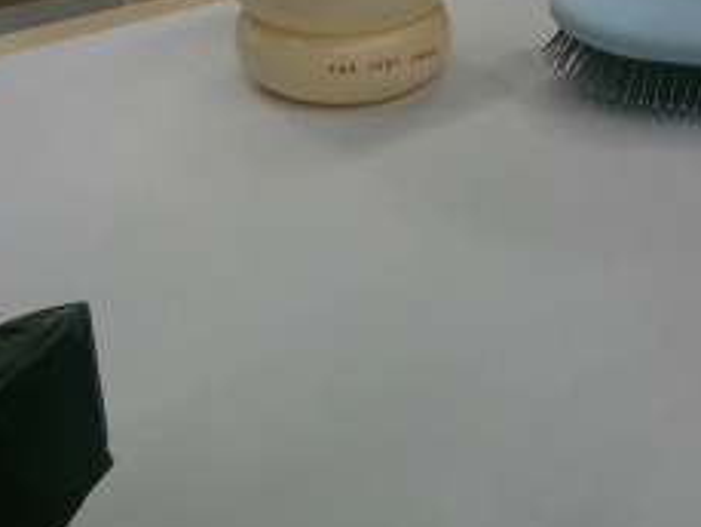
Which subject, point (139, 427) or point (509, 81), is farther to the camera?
point (509, 81)

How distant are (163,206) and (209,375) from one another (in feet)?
0.284

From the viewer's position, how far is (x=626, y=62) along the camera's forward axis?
29.3 cm

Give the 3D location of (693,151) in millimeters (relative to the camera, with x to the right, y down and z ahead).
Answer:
(141, -46, 267)

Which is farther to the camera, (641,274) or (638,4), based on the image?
(638,4)

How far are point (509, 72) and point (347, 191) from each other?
132mm

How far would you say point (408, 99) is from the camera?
1.011 ft

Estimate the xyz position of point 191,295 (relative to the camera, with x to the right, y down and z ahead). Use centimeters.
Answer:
(-4.9, 1.0, 20.8)

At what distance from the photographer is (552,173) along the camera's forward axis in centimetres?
25.8

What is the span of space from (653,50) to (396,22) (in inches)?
4.23

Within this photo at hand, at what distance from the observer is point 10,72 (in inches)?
13.44

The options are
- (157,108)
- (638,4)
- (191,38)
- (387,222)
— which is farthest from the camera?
(191,38)

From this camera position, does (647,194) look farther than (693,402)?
Yes

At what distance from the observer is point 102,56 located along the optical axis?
0.355 meters

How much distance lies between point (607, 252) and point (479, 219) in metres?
0.045

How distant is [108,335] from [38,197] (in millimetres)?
87

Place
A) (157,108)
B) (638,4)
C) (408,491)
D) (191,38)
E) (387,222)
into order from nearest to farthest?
(408,491) → (387,222) → (638,4) → (157,108) → (191,38)

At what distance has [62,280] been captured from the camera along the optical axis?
215 millimetres

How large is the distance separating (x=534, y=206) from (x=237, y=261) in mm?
108

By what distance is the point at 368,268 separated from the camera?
216 millimetres

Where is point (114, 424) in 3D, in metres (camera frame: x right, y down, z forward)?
(-0.060, 0.041, 0.170)

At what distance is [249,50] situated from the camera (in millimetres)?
300

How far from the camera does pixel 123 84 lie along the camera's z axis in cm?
32.8
